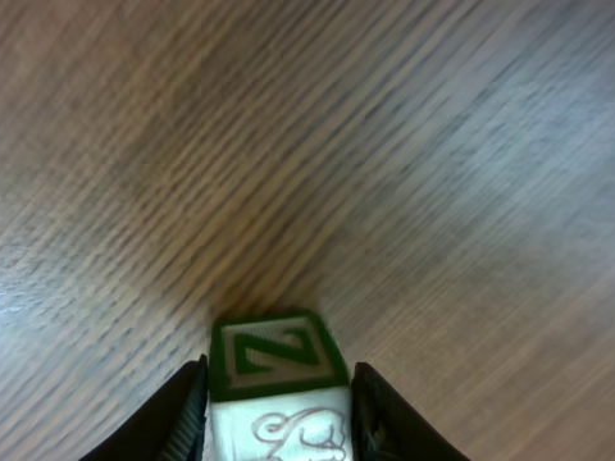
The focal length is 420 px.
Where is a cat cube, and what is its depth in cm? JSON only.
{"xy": [278, 373], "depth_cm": 8.9}
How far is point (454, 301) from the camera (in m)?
0.126
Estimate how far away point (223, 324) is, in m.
0.108
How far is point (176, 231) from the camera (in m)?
0.098
